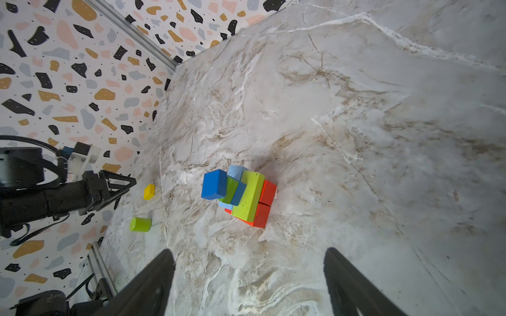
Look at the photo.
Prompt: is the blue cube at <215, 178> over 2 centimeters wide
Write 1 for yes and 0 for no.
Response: 1

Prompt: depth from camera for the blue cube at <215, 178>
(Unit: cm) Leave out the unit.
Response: 21.6

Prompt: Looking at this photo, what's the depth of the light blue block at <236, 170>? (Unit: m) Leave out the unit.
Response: 0.264

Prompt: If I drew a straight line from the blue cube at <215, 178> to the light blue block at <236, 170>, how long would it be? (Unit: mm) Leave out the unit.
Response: 53

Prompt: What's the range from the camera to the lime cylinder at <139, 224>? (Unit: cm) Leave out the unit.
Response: 42.4

